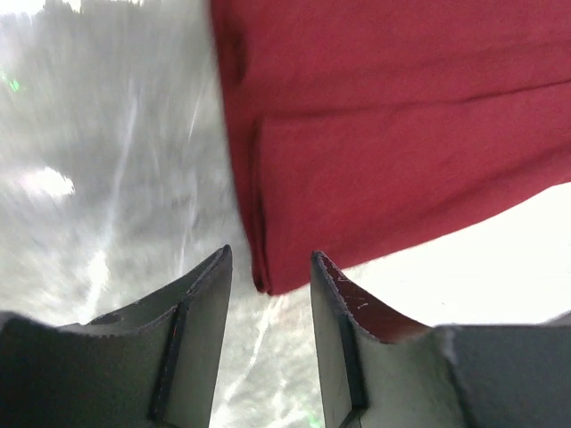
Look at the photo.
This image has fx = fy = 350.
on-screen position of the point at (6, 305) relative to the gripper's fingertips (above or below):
Below
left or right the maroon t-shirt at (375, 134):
Right
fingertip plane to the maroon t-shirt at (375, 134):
8 centimetres
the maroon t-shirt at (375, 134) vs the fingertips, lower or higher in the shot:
Higher
